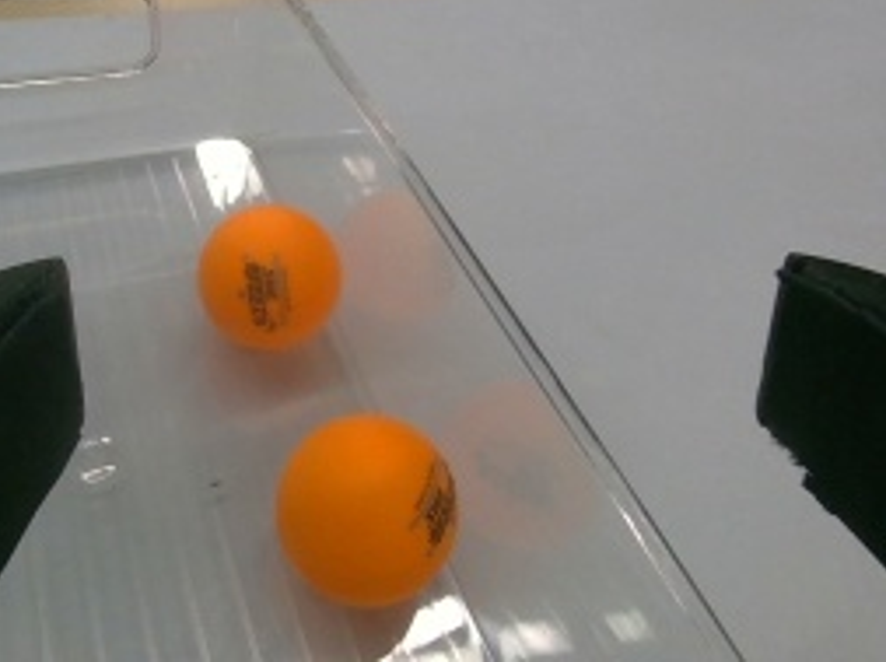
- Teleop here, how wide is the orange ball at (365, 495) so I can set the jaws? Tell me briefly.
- 38 millimetres wide.
